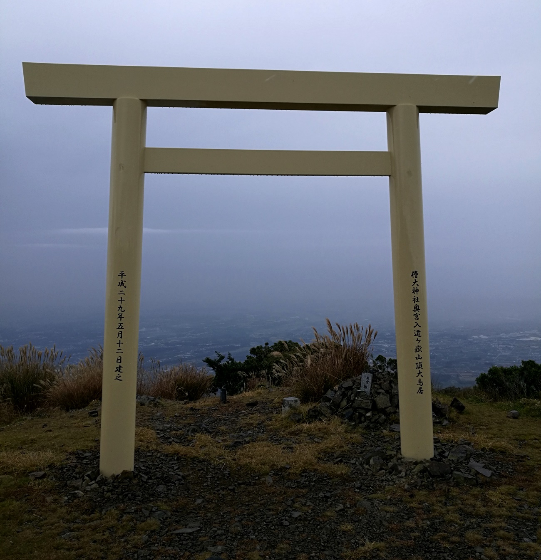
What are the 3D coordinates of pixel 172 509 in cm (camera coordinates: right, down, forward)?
(-78, 183, 331)

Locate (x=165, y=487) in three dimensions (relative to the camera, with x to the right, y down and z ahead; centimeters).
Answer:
(-92, 183, 367)

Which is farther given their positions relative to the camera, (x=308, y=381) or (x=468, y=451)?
(x=308, y=381)

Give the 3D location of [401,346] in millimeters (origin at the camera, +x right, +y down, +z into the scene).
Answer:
(1237, 633, 3932)

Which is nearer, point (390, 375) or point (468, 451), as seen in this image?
point (468, 451)

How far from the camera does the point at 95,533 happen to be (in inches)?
115

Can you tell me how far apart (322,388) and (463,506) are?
310 centimetres

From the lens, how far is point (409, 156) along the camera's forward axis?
12.9ft

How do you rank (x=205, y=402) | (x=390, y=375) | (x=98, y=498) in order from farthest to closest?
(x=205, y=402) > (x=390, y=375) > (x=98, y=498)

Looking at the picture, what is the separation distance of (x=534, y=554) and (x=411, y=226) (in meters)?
2.60

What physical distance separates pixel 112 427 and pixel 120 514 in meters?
0.73

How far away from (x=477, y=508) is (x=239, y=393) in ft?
16.4

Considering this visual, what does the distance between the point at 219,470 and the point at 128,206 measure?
2654mm

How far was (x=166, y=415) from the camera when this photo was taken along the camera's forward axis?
19.4ft

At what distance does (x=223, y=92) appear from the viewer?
3.85 meters

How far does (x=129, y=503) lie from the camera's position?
11.0 feet

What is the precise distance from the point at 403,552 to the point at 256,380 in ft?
20.0

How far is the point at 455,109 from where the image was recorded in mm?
4133

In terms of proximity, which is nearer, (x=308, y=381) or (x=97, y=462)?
(x=97, y=462)

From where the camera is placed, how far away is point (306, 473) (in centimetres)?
396

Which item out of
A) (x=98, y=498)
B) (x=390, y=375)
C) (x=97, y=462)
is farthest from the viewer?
(x=390, y=375)

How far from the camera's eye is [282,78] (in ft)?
12.7

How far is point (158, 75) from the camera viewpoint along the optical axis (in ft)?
12.5
